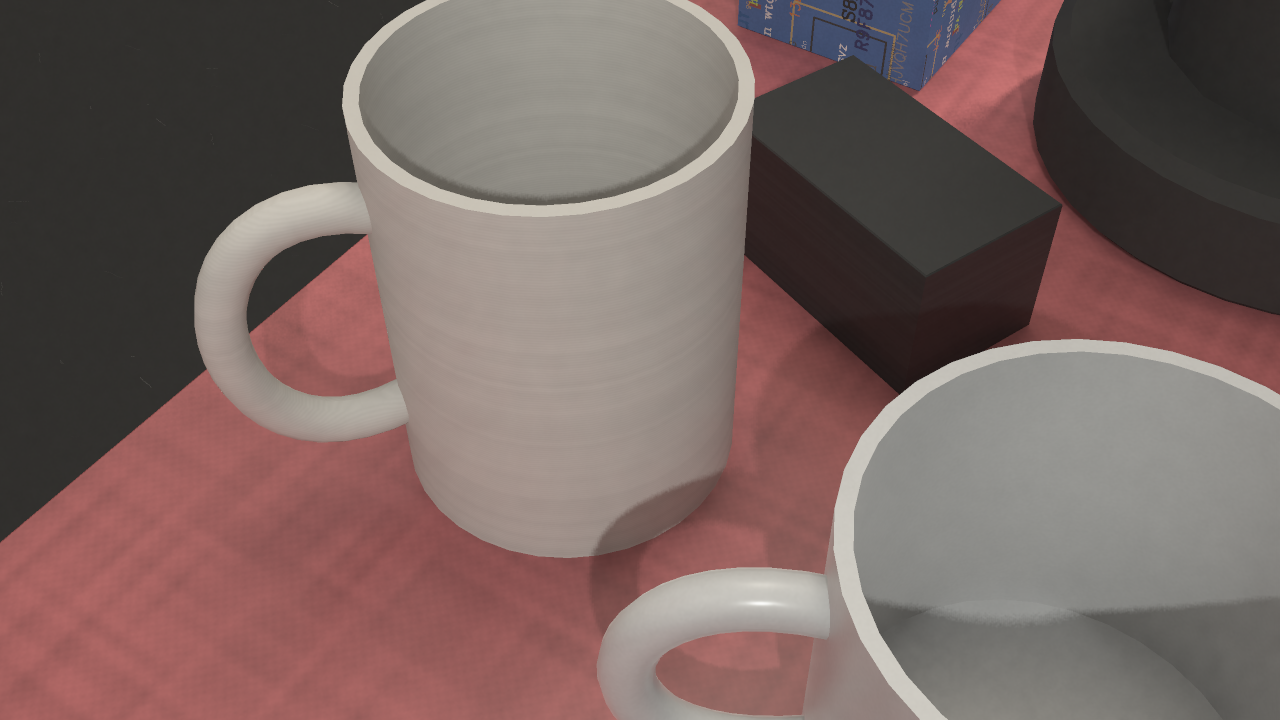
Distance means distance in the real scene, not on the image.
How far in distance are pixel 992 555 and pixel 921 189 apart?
93 millimetres

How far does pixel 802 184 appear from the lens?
13.05 inches

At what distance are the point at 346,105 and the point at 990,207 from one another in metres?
0.152

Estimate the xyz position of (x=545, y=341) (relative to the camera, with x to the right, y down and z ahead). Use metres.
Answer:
(-0.017, -0.003, 0.254)

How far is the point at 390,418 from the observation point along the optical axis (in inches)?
11.76

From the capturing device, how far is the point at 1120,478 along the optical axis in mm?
257

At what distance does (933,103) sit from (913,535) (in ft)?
0.632

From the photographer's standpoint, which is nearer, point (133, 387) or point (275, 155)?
point (133, 387)

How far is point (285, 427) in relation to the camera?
0.289 m

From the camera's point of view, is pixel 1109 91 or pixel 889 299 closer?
pixel 889 299

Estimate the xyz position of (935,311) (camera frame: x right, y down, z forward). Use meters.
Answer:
(0.068, -0.011, 0.318)

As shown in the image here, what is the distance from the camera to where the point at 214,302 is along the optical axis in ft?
0.853

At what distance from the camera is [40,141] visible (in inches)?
74.56

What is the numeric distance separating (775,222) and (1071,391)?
12.1 cm

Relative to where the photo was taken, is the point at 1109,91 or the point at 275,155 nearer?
the point at 1109,91

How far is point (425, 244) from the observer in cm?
24.5

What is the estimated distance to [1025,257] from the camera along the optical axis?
0.328 meters
